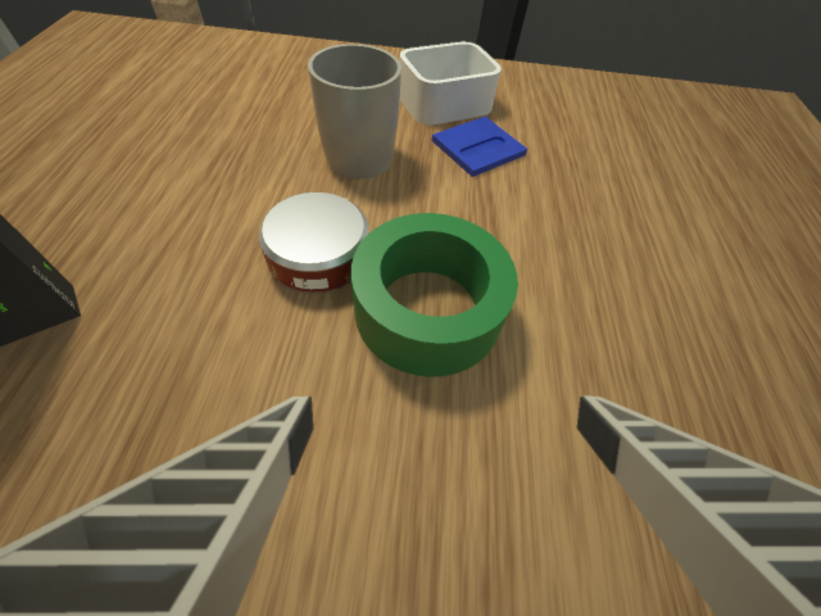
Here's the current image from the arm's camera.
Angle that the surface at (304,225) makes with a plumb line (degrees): 90
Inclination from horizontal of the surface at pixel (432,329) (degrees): 0
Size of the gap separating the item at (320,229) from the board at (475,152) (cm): 13.9
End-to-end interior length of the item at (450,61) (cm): 9.1
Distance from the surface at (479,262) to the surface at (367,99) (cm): 16.7
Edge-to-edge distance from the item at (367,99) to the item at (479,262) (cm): 10.3
